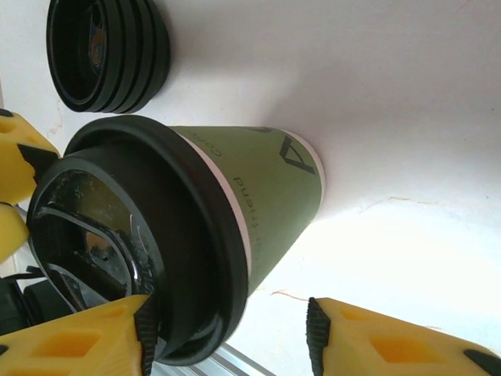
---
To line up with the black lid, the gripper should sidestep left.
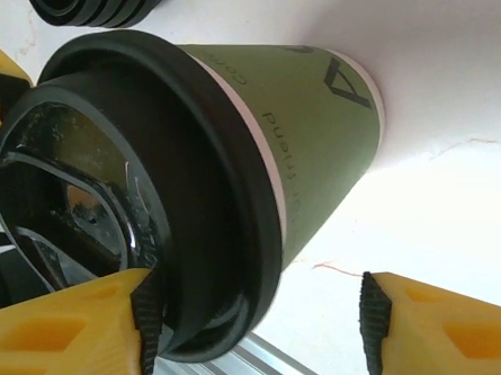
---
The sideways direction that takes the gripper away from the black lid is right.
